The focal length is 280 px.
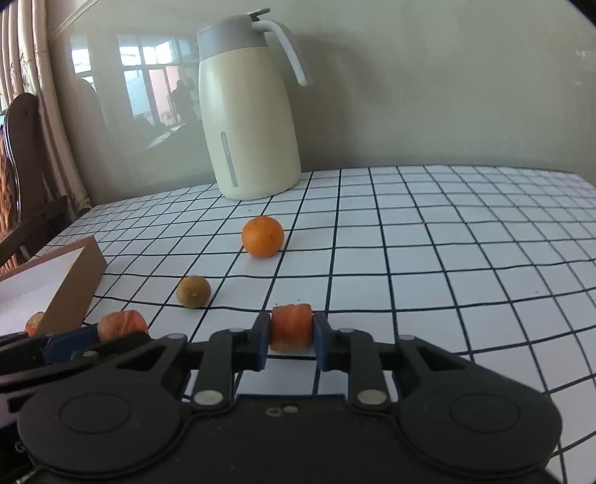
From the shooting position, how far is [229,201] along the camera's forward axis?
401 mm

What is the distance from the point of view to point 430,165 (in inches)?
15.86

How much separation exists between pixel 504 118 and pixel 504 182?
0.15 metres

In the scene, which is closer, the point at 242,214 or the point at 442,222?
the point at 442,222

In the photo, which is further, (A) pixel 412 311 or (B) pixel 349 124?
(B) pixel 349 124

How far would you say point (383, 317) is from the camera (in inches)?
6.90

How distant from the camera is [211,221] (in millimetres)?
353

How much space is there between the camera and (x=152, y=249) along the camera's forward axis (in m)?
0.32

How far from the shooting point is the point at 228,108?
1.049 feet

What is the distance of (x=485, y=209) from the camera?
266mm

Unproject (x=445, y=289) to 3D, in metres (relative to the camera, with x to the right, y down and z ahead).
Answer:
(0.114, 0.027, 0.183)

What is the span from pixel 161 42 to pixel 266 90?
1.011 feet

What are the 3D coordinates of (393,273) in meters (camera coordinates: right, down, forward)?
(0.080, 0.017, 0.210)

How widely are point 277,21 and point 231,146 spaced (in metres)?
0.25

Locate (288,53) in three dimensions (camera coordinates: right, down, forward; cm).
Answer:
(-0.5, -25.1, 28.6)

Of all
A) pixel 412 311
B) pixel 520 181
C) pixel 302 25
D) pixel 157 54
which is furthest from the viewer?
pixel 157 54

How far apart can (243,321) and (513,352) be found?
0.613ft

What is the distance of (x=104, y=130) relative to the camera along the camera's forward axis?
1.663 ft

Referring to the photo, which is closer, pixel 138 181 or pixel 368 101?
pixel 368 101

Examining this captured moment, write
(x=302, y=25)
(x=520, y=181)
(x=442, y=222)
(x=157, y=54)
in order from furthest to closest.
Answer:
(x=157, y=54) → (x=302, y=25) → (x=520, y=181) → (x=442, y=222)

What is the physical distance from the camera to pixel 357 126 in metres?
0.43

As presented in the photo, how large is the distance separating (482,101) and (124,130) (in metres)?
0.72

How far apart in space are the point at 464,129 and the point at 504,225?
0.25 meters
